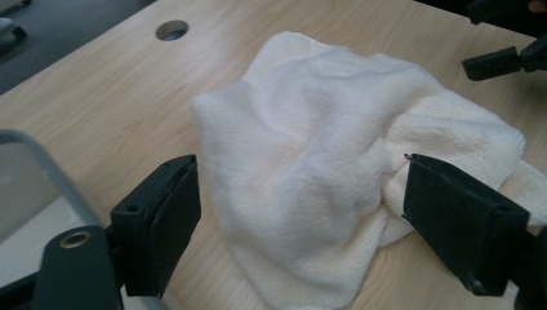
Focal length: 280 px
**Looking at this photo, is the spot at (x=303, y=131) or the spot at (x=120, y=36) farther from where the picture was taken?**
The spot at (x=120, y=36)

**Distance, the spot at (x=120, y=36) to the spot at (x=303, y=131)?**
13.7 inches

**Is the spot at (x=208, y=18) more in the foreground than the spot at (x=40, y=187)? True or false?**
False

